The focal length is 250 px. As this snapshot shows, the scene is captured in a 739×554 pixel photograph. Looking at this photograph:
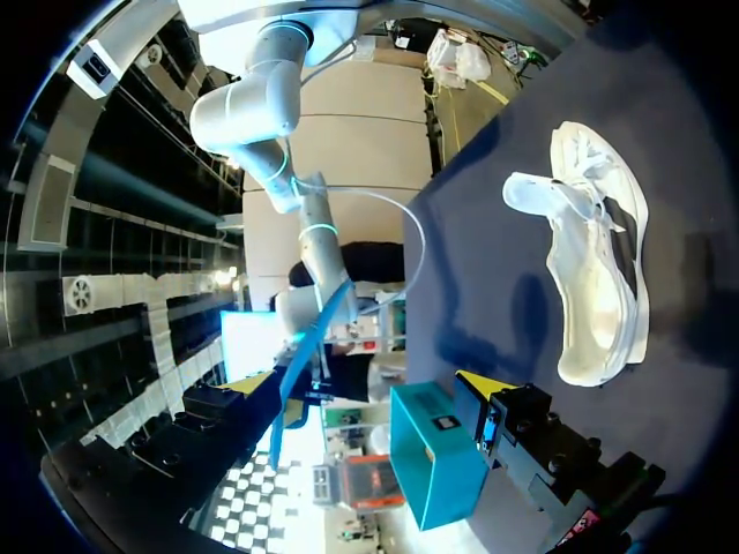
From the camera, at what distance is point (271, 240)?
208.6cm

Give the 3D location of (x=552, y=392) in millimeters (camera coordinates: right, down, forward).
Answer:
(277, 165, 260)

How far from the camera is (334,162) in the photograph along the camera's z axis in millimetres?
2053

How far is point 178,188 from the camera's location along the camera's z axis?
12.271ft

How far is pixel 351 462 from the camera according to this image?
254.0 cm

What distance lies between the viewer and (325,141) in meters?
2.01

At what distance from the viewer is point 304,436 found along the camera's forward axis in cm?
142.5

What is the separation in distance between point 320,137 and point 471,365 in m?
2.27

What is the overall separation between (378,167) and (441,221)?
68.14 inches

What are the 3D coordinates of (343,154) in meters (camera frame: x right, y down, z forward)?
(-0.224, -1.202, 2.057)

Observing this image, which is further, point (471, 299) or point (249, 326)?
point (249, 326)

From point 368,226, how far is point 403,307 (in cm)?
80.4

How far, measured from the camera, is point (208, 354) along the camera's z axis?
5027 millimetres

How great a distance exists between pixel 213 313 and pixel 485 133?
6.84 meters

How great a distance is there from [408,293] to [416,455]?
0.64 meters

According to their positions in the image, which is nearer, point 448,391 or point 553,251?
point 553,251

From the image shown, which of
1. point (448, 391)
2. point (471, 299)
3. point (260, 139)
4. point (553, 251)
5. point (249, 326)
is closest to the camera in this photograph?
point (553, 251)

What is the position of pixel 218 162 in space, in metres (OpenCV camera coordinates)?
(-3.871, -3.137, 4.936)

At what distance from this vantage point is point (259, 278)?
2.14m

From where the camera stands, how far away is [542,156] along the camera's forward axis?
0.874 ft

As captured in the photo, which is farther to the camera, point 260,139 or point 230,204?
point 230,204

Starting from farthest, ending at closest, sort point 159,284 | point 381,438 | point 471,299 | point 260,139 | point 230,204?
point 230,204, point 159,284, point 381,438, point 471,299, point 260,139

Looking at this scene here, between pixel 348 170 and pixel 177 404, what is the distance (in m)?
5.55
